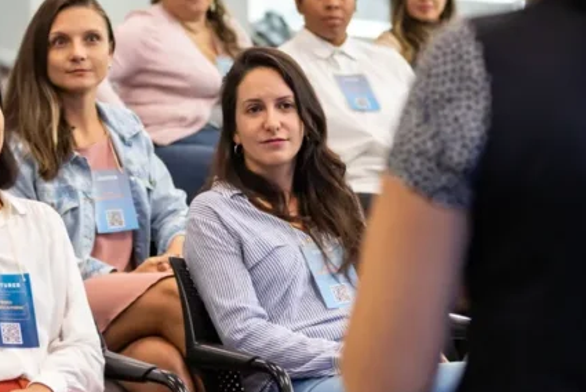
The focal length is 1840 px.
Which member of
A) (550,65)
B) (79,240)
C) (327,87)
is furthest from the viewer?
(327,87)

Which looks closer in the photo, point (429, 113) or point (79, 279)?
point (429, 113)

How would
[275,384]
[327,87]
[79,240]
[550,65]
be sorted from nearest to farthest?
[550,65], [275,384], [79,240], [327,87]

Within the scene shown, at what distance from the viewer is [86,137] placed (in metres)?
4.58

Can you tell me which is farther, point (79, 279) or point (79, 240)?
point (79, 240)

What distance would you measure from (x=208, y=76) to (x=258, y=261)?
2.78 metres

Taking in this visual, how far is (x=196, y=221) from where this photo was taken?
143 inches

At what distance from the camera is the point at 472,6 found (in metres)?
8.91

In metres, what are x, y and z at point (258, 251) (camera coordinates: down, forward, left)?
(0.11, 3.63, 0.07)

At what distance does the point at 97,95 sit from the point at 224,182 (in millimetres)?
1763

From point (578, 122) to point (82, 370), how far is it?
223cm

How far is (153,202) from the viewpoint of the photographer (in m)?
4.65

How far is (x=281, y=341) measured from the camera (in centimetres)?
349

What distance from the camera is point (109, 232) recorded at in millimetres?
4503

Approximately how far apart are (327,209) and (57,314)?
24.5 inches

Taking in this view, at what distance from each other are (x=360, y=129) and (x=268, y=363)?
7.85ft

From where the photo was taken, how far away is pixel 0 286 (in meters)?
3.38

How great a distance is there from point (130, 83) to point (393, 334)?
503cm

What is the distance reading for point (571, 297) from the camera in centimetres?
134

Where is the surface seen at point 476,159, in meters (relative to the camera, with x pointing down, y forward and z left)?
(-0.03, 1.33, -0.13)

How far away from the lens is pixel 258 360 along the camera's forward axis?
3.40m

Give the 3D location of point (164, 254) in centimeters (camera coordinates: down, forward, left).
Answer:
(14, 445, 31)

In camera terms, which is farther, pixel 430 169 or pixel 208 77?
pixel 208 77
